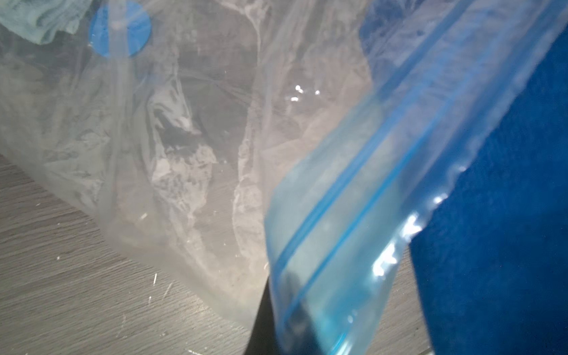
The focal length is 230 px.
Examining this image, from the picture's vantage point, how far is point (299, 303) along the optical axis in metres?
0.079

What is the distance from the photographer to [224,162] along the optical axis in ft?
0.727

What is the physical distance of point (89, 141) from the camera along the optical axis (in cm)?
19.2

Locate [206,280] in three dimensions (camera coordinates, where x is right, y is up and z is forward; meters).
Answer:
(-0.077, -0.094, 0.230)

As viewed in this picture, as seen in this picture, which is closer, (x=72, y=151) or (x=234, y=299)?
(x=72, y=151)

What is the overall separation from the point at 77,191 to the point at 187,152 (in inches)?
3.85

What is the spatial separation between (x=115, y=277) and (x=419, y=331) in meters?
0.363

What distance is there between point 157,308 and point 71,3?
26.0cm

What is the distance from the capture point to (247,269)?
0.769ft

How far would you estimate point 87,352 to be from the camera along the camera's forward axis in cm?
20.8

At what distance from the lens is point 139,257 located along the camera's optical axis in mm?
217

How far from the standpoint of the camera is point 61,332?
20.2cm

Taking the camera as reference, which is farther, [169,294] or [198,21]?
[169,294]

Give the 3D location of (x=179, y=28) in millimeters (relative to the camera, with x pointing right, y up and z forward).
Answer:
(-98, 131, 200)

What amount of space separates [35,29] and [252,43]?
174mm

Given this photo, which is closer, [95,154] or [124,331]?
[95,154]

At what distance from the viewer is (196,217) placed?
221 millimetres
